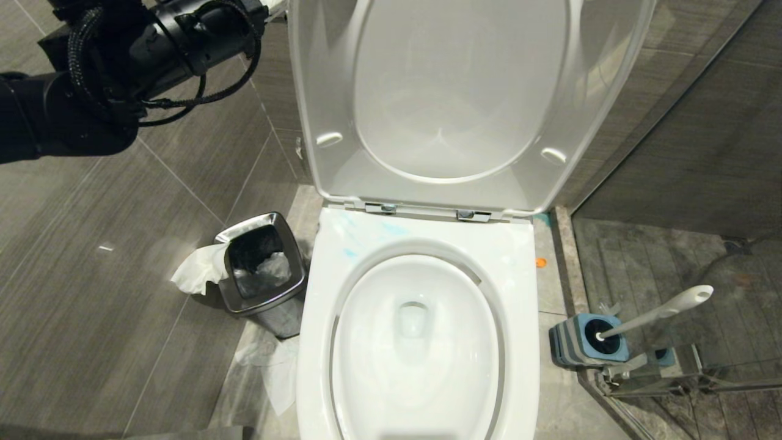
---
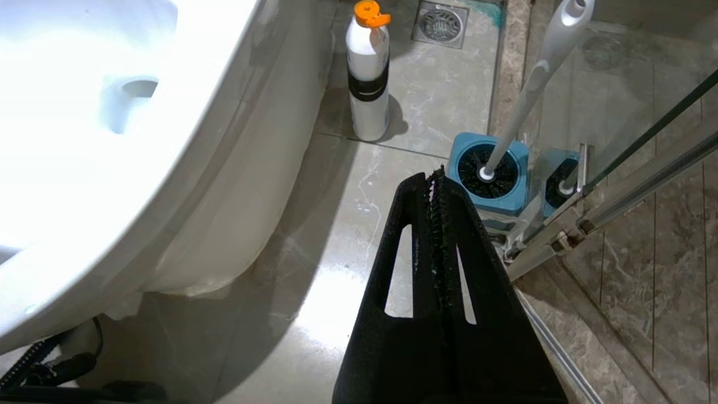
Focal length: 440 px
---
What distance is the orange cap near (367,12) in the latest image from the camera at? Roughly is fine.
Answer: About 52 centimeters.
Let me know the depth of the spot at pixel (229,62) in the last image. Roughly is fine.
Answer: Estimated at 35 centimeters.
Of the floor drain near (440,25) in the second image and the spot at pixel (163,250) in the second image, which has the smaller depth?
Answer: That would be the spot at pixel (163,250) in the second image.
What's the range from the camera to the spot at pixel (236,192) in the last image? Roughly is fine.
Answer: 55 centimeters or so.
